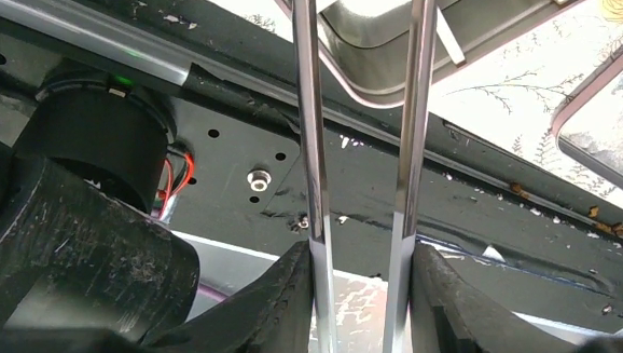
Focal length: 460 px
<question>What's the camera depth reading for point (175,241), in centimeters? Roughly is fine. Reply in plain English.</question>
<answer>Looks like 19 centimetres.</answer>
<question>ok so point (385,283) and the pink gridded box @ (386,85), which one is further away from the camera in this shot
Reply in plain English.</question>
<answer>Looks like point (385,283).</answer>
<question>distance from the pink gridded box @ (386,85) to point (385,283), in centimeters? Roughly is fine. Reply in plain English.</question>
<answer>It comes to 22 centimetres.</answer>
<question>Which is nearer to us in this shot, point (430,134) or point (198,68)? Reply in plain English.</question>
<answer>Pretty sure it's point (198,68).</answer>
<question>Estimate the distance from the camera to point (125,293). (Unit: centimeters) Roughly is fine. Reply in plain English.</question>
<answer>Maybe 16 centimetres.</answer>
